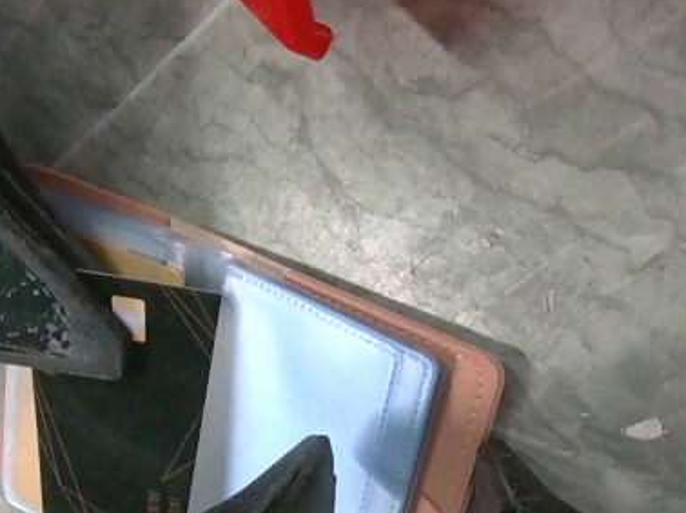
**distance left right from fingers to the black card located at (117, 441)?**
79 millimetres to the left

